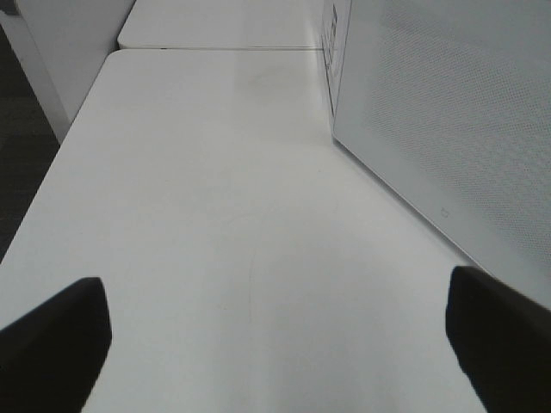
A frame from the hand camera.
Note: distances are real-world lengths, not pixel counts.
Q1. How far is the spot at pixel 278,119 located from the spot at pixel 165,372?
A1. That's roughly 35.2 centimeters.

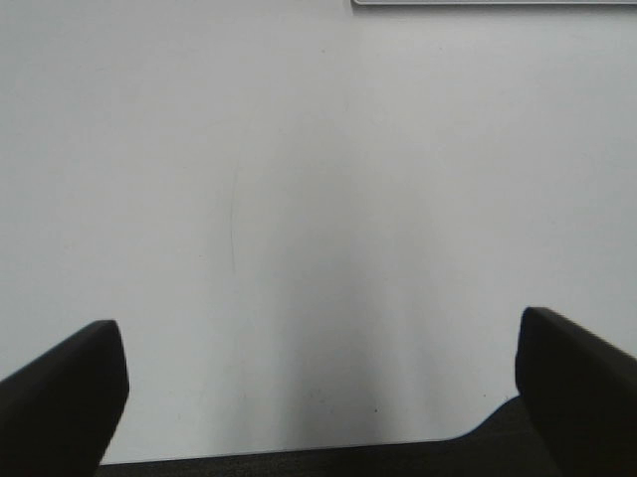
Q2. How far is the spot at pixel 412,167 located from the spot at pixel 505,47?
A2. That's roughly 15.1 centimeters.

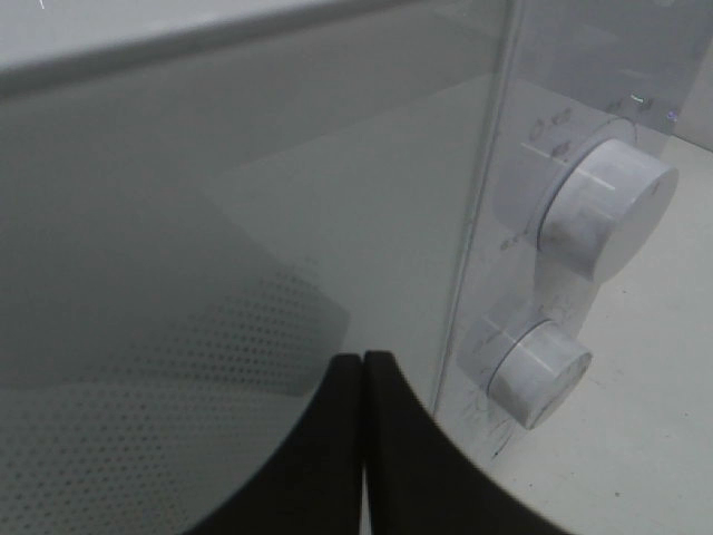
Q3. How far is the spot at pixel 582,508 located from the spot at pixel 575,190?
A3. That's roughly 21.5 centimeters.

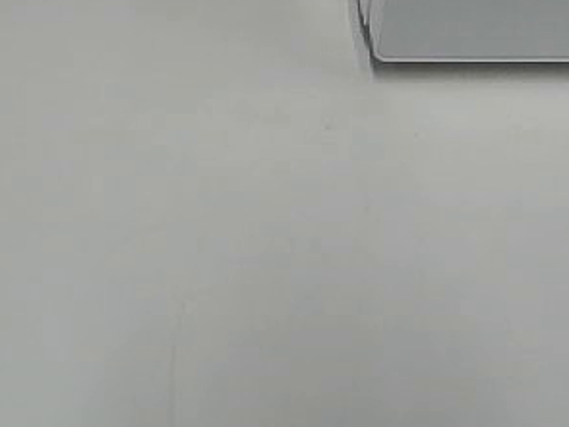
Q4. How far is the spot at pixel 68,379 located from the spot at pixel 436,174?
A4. That's roughly 21.3 centimeters.

